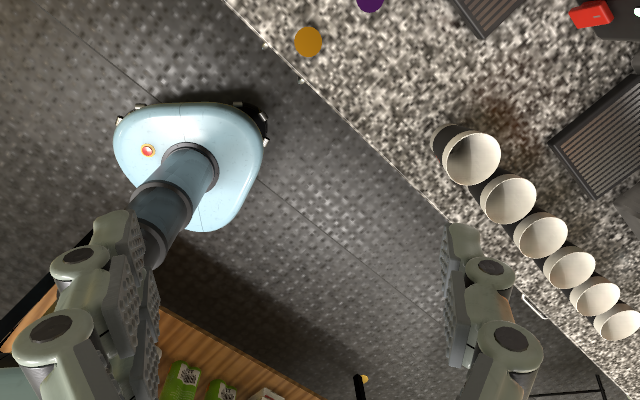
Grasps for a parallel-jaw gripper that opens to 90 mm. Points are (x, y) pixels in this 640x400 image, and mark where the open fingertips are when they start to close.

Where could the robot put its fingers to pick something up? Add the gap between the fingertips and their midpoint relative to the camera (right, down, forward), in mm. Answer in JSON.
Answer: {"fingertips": [[429, 162], [470, 117]], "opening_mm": 81, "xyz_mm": [184, -85, 497]}

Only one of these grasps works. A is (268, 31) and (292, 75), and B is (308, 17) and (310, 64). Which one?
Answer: B

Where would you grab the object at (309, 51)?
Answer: [[292, 56], [323, 25]]

